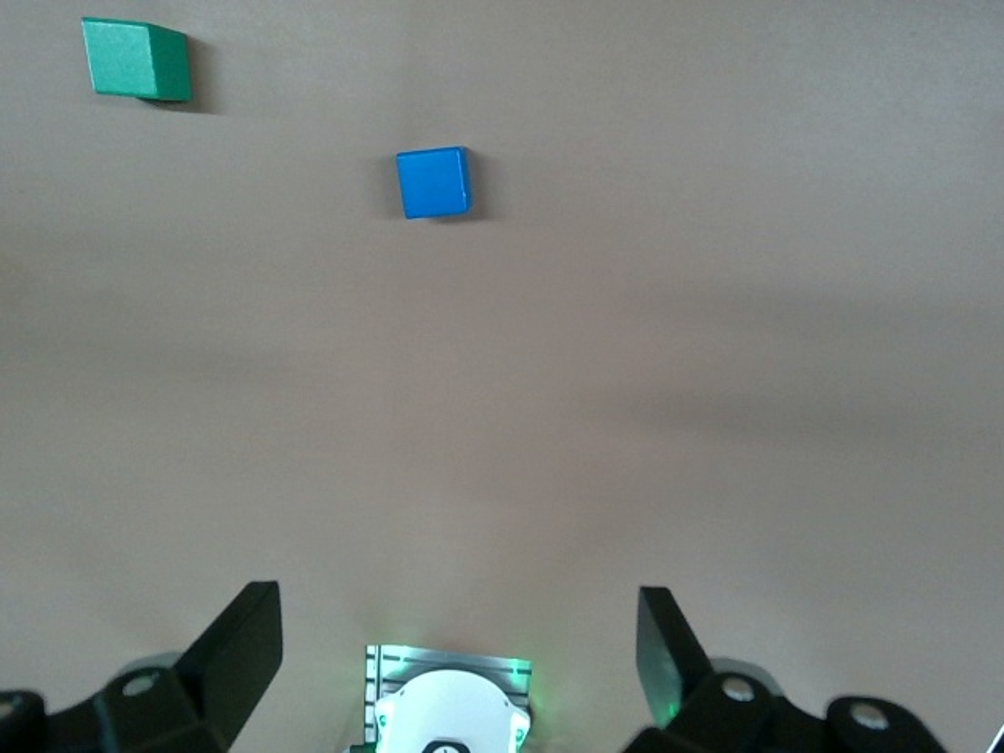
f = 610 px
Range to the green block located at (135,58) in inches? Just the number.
17.3
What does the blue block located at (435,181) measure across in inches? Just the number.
2.2
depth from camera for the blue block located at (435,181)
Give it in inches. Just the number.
18.5
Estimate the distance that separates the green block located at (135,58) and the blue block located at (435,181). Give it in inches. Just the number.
9.2
